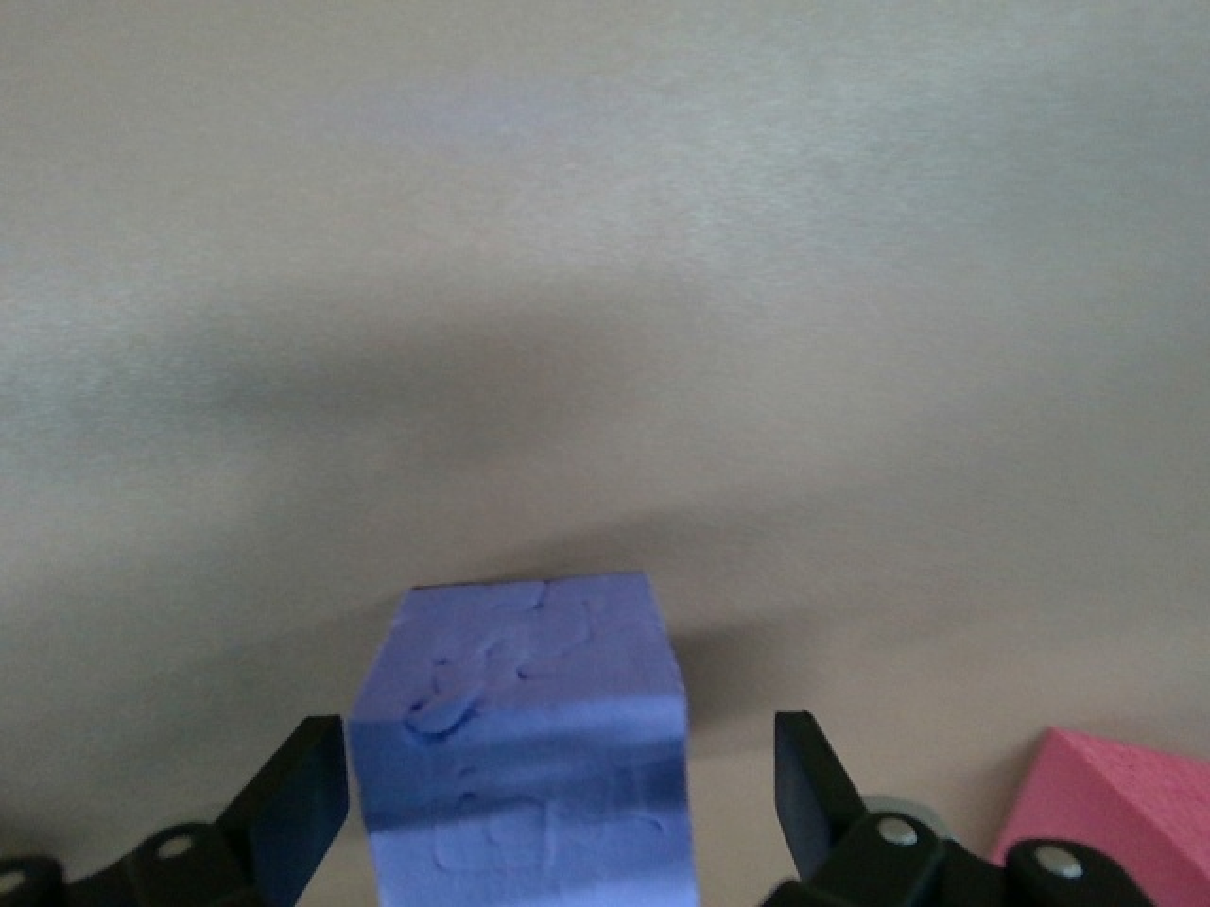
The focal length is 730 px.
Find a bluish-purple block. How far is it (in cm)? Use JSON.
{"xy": [518, 728], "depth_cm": 13.3}
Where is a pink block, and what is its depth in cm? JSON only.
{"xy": [1131, 802], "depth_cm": 18.3}
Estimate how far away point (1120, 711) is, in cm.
20.7
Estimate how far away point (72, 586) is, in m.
0.180
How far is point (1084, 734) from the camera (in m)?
0.208
